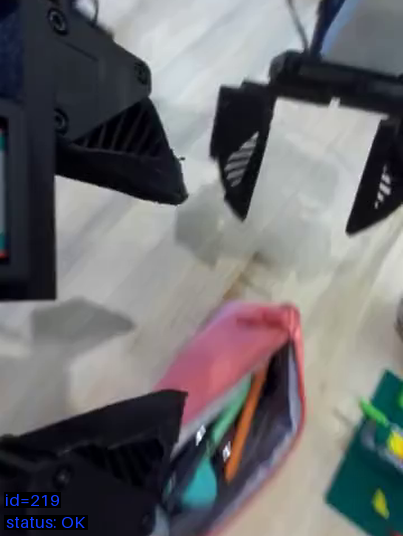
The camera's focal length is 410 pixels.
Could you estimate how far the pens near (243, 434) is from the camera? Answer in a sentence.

It's roughly 35.5 centimeters from the lens.

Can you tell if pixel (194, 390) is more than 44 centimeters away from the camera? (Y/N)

N

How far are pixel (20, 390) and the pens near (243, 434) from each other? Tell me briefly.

Just about 20.0 centimeters.

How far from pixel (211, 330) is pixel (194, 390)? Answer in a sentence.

I get 7.5 centimeters.

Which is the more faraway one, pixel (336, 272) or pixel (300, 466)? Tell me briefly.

Pixel (336, 272).

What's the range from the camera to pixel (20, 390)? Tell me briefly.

Maybe 35.5 centimeters.

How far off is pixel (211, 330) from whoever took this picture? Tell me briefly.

Somewhere near 38.1 centimeters.

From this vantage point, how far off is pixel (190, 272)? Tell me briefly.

About 43.5 centimeters from the camera.

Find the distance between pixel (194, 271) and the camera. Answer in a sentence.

Its depth is about 43.7 centimeters.

